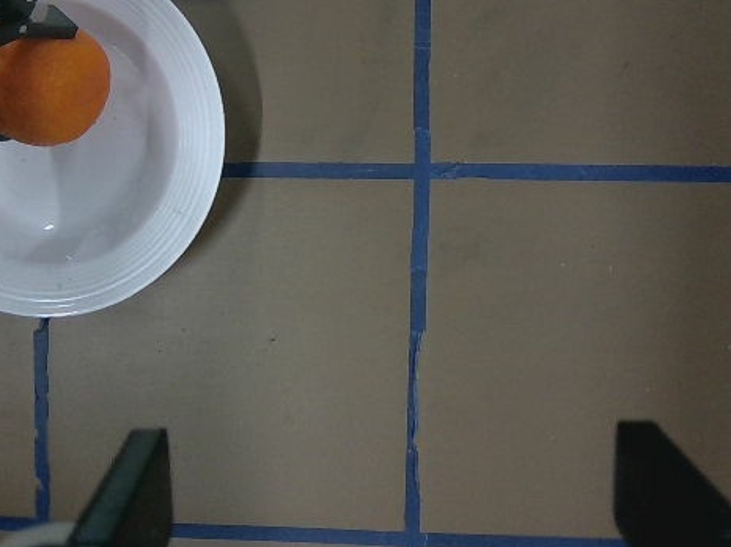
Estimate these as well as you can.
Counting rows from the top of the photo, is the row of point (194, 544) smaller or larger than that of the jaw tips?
larger
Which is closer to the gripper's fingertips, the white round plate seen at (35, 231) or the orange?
orange
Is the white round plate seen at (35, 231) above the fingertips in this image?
yes
